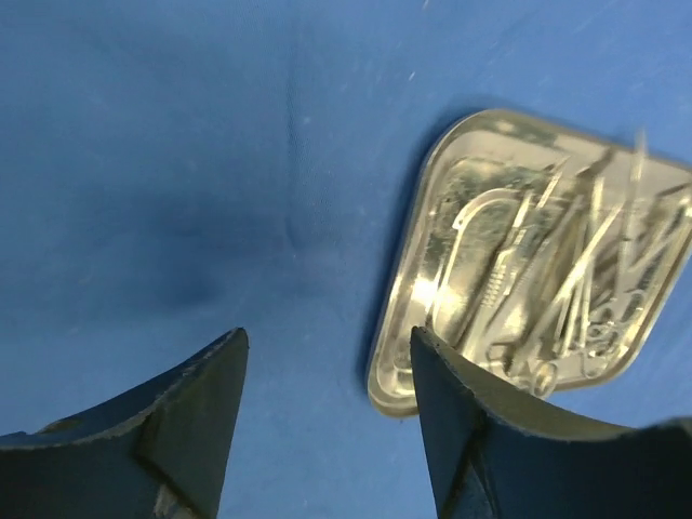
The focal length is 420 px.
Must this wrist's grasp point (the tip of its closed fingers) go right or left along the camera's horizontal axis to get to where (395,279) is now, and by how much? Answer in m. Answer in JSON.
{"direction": "right", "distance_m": 0.028}

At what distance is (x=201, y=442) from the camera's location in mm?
98

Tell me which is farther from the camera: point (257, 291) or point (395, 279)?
point (395, 279)

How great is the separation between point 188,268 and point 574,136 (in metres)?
0.20

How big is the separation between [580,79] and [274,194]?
0.16m

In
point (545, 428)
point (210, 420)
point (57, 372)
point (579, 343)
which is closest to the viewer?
point (545, 428)

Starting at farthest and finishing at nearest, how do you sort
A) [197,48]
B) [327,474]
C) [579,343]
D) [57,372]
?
[579,343] → [327,474] → [57,372] → [197,48]

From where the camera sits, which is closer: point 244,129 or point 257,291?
point 244,129

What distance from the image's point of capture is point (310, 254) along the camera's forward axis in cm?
17.9

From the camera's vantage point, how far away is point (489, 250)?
0.22 metres

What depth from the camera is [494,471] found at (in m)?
0.07

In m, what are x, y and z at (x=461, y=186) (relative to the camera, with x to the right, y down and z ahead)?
(0.051, -0.036, 0.198)

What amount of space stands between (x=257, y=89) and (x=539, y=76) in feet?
0.43

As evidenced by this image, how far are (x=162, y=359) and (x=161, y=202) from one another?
0.07 metres

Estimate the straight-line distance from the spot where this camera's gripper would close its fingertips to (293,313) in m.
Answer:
0.04

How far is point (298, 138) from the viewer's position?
0.517 ft

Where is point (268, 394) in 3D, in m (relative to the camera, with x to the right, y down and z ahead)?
(-0.040, 0.063, 0.202)

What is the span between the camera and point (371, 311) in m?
0.21

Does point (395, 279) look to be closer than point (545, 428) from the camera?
No

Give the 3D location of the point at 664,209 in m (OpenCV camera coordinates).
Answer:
(0.208, -0.036, 0.278)

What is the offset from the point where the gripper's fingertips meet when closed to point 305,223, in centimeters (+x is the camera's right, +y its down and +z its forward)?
(-1.1, -4.1, 2.4)

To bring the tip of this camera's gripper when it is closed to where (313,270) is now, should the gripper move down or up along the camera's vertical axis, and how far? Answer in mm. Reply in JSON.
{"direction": "up", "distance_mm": 21}

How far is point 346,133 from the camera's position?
16.5 cm

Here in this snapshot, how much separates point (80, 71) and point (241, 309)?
0.10 meters

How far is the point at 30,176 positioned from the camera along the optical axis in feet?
0.42

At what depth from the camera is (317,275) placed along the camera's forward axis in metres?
0.18

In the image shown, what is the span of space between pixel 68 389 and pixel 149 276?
56 millimetres
